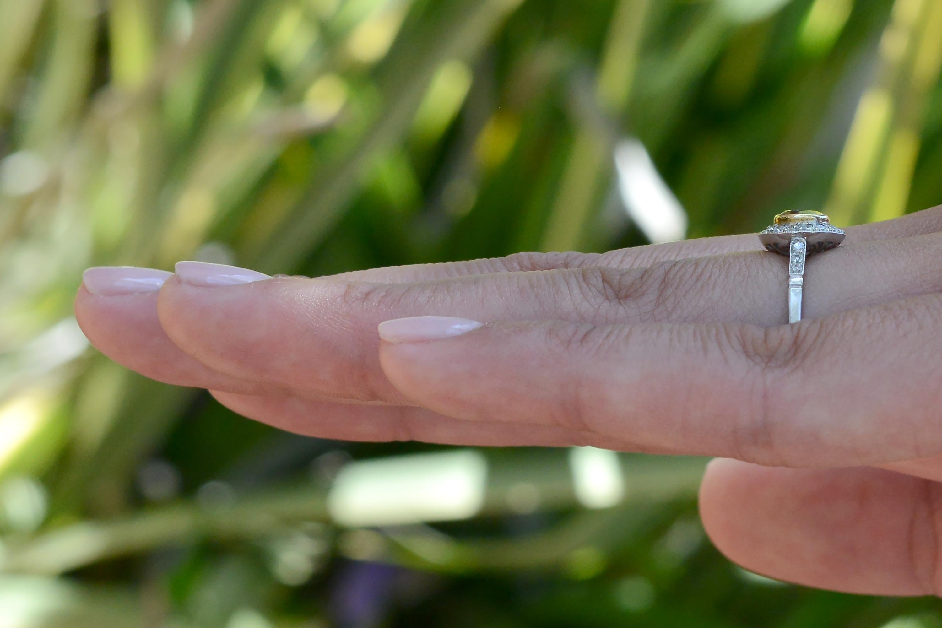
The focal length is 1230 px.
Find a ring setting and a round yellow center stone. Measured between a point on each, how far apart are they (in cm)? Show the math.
Ring setting: at (799, 247), depth ≈ 13.6 cm
Round yellow center stone: at (801, 217), depth ≈ 13.8 cm
Difference across the image ≈ 0.4 cm
Depth difference = 13.8 - 13.6 = 0.2 cm
Straight-line distance = √(difference across the image² + depth difference²) = √(0.4² + 0.2²) = 0.4 cm
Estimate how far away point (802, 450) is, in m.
0.118
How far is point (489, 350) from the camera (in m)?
0.122
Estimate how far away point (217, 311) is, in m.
0.128
